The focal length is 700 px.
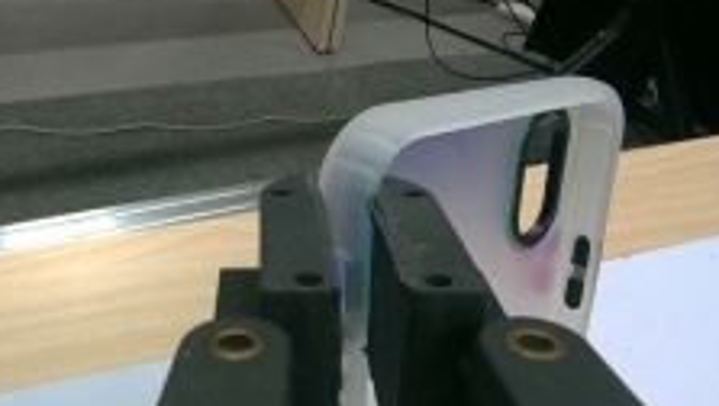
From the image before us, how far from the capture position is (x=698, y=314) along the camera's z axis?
381 millimetres

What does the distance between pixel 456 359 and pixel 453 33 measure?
6.190 feet

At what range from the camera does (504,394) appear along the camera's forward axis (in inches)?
2.66

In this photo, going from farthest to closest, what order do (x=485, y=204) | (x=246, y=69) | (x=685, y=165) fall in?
(x=246, y=69)
(x=685, y=165)
(x=485, y=204)

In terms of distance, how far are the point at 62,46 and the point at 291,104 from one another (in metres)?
0.552

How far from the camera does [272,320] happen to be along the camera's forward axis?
81 millimetres

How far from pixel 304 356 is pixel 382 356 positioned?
0.014 metres

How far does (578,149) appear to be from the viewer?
0.616 feet

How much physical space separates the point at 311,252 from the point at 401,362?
0.017 meters

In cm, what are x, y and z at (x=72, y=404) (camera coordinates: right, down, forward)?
(-11.9, 8.4, 28.0)

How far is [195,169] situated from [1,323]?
1035mm

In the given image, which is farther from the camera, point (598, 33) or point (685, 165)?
point (598, 33)

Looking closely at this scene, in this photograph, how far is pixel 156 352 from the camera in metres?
0.328

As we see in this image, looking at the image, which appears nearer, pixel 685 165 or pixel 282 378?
pixel 282 378

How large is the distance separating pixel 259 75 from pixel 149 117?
30.2 centimetres

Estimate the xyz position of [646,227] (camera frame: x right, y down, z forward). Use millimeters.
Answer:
(177, 15, 458)

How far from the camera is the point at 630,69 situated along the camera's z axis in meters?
1.456

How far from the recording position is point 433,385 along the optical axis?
0.083 metres

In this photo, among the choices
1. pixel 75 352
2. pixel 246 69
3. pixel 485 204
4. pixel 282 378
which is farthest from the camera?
pixel 246 69

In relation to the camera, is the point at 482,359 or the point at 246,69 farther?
the point at 246,69

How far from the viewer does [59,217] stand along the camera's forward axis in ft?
3.903

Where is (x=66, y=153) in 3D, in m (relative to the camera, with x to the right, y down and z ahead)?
(-0.571, -0.097, 1.302)

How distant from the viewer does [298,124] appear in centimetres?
150.6
